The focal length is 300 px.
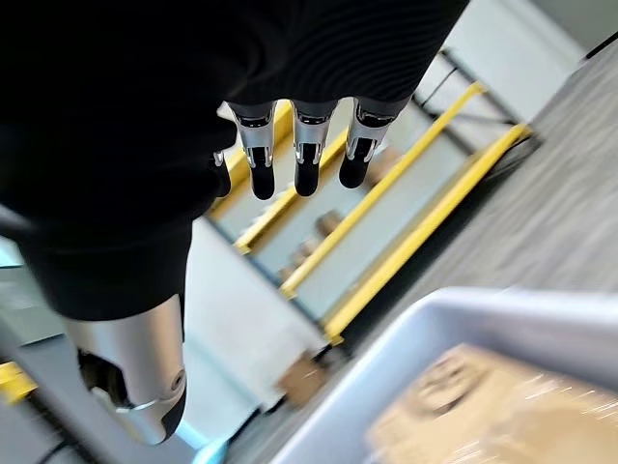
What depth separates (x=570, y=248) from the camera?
815mm

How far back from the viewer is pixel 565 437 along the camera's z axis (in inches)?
5.16

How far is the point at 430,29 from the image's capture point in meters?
0.066

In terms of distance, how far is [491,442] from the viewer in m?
0.161

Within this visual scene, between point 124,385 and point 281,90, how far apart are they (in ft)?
0.265

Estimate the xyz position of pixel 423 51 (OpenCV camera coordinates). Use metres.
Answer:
(0.030, -0.046, 0.072)

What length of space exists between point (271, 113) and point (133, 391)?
11.4 centimetres

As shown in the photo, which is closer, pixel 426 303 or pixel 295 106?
pixel 295 106

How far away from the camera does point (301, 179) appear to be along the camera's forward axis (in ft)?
0.604

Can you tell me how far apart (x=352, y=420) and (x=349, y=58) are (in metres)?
0.346

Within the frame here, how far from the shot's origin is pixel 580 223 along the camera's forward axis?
842 mm

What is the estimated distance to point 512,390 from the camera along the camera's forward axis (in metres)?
0.173

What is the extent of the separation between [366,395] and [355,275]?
1.370 m

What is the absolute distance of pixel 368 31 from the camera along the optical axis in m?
0.063

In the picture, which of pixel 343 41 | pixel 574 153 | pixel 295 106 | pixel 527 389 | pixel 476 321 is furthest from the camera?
pixel 574 153

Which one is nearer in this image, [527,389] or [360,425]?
[527,389]

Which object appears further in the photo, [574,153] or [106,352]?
[574,153]

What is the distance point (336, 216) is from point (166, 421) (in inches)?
62.81

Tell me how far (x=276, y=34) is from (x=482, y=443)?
0.209 meters

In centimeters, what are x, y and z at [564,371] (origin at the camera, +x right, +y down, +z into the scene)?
(16.2, 7.5, 18.2)

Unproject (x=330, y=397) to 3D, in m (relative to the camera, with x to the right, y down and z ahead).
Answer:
(0.038, 0.164, 0.331)

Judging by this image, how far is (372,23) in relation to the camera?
0.062 m

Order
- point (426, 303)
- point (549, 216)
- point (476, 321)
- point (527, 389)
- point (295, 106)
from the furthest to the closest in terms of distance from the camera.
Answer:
point (549, 216), point (426, 303), point (476, 321), point (527, 389), point (295, 106)
